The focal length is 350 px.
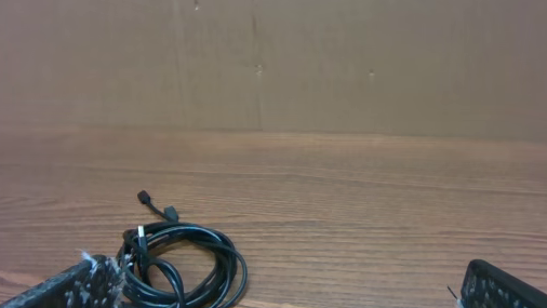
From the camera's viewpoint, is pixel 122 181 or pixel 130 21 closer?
pixel 122 181

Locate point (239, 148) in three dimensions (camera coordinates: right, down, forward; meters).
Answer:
(-0.056, -0.009, 0.598)

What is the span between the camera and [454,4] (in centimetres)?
50.4

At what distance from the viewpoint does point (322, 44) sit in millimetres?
570

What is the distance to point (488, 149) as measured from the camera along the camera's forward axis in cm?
53.9

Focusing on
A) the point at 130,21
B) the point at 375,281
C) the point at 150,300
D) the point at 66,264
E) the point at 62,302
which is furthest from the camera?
the point at 130,21

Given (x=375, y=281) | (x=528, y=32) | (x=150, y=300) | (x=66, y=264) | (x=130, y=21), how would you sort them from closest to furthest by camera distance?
(x=150, y=300) → (x=375, y=281) → (x=66, y=264) → (x=528, y=32) → (x=130, y=21)

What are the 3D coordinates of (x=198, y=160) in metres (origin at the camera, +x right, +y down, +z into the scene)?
(-0.118, 0.010, 0.566)

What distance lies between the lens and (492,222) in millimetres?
384

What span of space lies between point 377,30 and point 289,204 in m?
0.314

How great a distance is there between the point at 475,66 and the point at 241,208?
424mm

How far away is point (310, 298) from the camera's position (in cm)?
31.3

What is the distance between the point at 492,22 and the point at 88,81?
71.3 cm

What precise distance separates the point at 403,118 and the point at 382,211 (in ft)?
0.776

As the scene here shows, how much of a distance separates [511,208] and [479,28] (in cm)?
27.9

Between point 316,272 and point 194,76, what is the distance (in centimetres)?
43.6

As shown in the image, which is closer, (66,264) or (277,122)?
(66,264)

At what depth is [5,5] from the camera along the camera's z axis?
65.7 cm

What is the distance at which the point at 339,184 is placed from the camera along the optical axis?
47.6cm

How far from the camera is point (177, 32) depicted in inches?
24.11

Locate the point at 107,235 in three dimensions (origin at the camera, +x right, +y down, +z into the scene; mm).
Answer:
(-189, 93, 412)

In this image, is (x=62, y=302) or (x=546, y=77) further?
(x=546, y=77)

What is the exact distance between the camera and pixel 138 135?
673 mm
